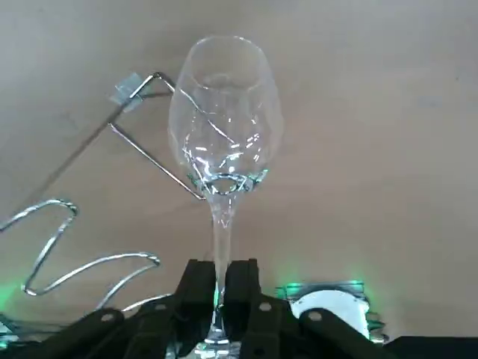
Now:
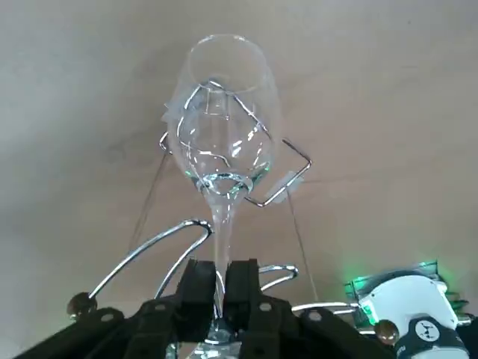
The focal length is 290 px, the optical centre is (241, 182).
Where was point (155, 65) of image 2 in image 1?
[108, 46]
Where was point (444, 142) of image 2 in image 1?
[376, 173]
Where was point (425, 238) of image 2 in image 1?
[354, 258]
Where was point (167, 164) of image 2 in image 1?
[114, 142]
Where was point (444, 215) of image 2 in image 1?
[373, 240]
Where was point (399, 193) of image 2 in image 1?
[333, 212]
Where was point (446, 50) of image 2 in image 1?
[382, 88]
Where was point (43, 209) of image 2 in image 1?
out of view
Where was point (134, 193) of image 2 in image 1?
[80, 164]
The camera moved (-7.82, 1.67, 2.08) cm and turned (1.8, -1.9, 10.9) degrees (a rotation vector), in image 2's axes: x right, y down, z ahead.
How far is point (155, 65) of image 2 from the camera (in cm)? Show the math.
Same point in image 1: (108, 46)
Lens distortion: small
Without the rotation = (108, 46) rotated by (-1.8, 1.9, -10.9) degrees = (99, 85)
Shift in x = 99 - 155 = -56 px
Pixels from centre = 99 - 241 = -142 px
Depth = (focal length * move right - pixels from centre * move ahead) / shift = (290 * (-7.82) - (-142) * 2.08) / (-56) = (-2267.8 - (-295.36)) / (-56) = -1972.44 / (-56) = 35.2 cm
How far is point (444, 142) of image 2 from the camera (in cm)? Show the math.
Same point in image 1: (376, 173)
Lens distortion: small
Without the rotation = (376, 173) rotated by (-1.8, 1.9, -10.9) degrees = (384, 155)
Shift in x = 384 - 444 = -60 px
Pixels from centre = 384 - 241 = 143 px
Depth = (focal length * move right - pixels from centre * move ahead) / shift = (290 * (-7.82) - 143 * 2.08) / (-60) = (-2267.8 - 297.44) / (-60) = -2565.24 / (-60) = 42.8 cm
